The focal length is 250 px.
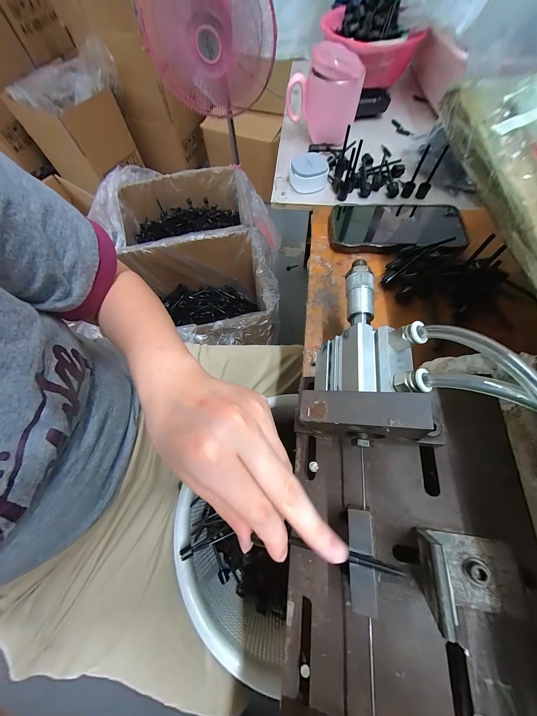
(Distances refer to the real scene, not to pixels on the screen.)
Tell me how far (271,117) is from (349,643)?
1616mm

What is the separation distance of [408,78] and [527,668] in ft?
2.62

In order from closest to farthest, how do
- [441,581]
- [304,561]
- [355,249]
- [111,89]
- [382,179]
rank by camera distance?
[441,581]
[304,561]
[355,249]
[382,179]
[111,89]

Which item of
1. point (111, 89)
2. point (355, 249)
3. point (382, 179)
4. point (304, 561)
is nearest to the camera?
point (304, 561)

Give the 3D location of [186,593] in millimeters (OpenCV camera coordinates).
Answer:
(-108, 310, 324)

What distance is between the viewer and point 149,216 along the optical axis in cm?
93.8

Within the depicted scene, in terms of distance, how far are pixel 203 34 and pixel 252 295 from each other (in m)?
0.67

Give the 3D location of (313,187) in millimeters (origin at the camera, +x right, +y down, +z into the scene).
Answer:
(67, -254, 367)

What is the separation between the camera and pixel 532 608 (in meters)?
0.13

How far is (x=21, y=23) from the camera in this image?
1313 millimetres

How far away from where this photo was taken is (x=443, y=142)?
33.6cm

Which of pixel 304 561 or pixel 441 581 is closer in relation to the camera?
pixel 441 581

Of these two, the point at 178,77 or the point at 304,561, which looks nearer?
the point at 304,561

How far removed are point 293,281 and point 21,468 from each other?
4.065 ft

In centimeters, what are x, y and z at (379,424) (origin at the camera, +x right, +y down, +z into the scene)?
(6.1, 3.6, 13.5)

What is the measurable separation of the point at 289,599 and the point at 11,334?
26.3 centimetres

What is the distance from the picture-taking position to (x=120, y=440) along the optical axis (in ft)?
0.99

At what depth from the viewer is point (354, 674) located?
0.482 feet

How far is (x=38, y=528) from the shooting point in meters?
0.23

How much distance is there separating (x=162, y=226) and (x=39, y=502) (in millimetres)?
940

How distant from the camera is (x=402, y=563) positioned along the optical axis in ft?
0.52

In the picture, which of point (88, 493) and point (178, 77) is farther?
point (178, 77)

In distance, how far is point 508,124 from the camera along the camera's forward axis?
0.18 metres
